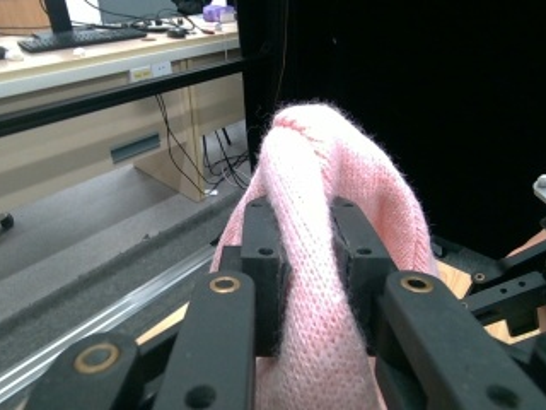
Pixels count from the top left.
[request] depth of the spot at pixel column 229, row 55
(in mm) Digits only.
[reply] 1537
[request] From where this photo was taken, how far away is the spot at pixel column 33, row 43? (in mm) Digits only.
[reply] 1211
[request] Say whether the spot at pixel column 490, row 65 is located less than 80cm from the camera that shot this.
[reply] no
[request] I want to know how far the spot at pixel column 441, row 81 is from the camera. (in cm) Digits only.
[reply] 106.3
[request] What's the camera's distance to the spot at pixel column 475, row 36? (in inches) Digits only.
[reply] 37.4
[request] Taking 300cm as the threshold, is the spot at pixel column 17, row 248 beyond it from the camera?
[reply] no
